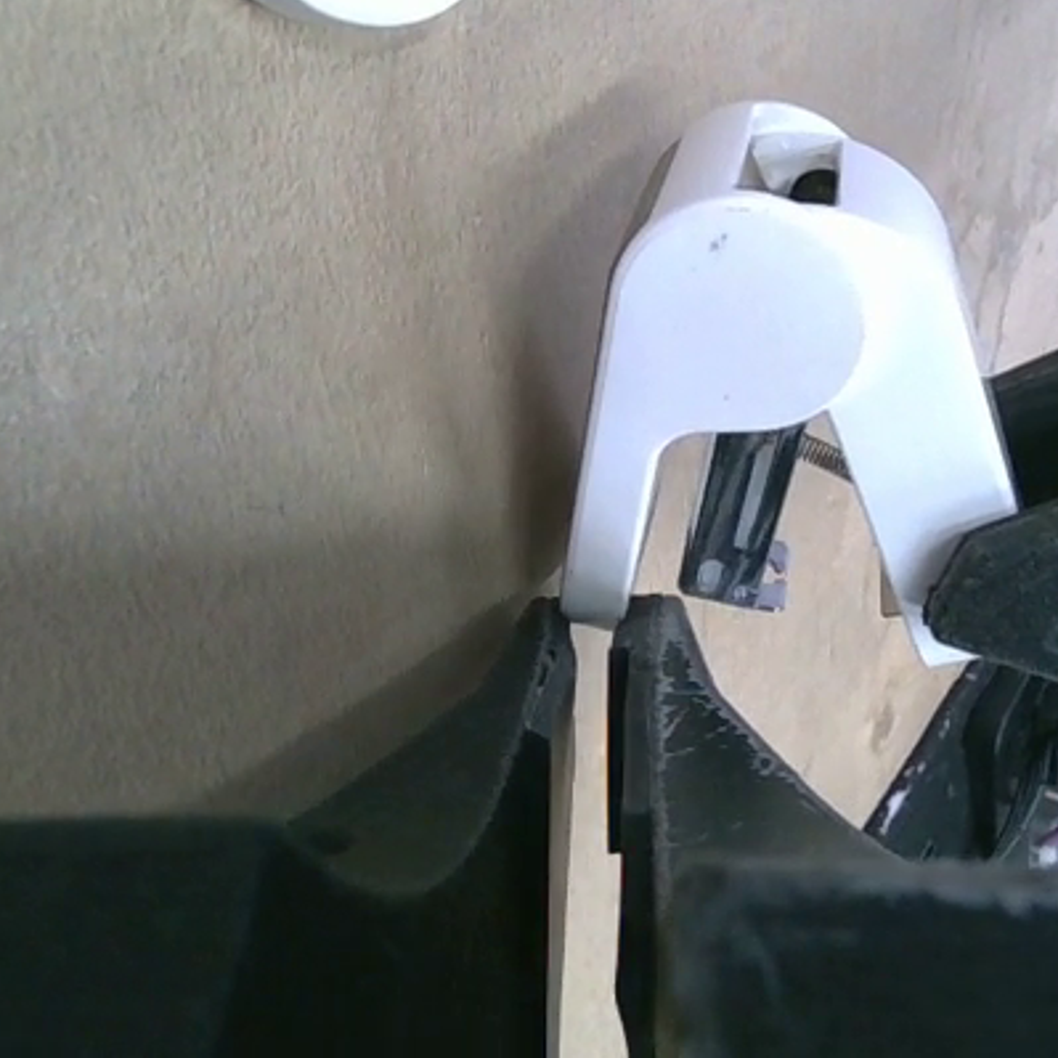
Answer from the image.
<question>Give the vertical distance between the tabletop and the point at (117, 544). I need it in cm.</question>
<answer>about 0.0 cm</answer>
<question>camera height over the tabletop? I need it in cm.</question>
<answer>about 9.2 cm</answer>
